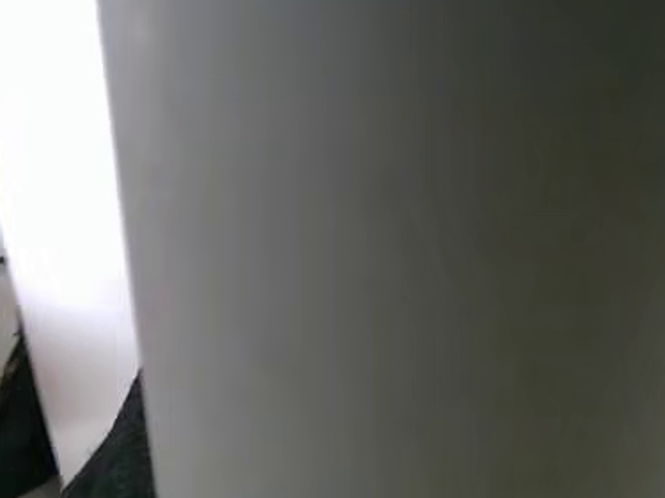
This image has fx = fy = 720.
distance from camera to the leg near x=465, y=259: 5.8 centimetres
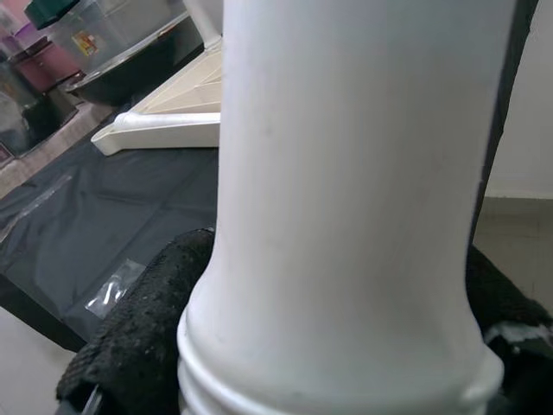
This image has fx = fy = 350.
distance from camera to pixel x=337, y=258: 6.7 centimetres
